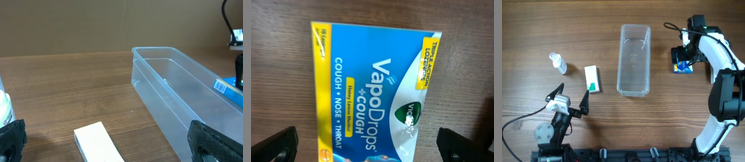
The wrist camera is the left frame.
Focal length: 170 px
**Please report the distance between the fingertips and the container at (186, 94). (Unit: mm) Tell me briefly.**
I'd put it at 390 millimeters.

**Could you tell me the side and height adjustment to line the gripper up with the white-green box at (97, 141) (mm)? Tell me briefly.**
Shift 17 millimeters left and 150 millimeters down.

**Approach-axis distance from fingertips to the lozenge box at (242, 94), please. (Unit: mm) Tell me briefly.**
173 millimeters from the fingertips.

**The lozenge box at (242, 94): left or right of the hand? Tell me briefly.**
Right, that's it.

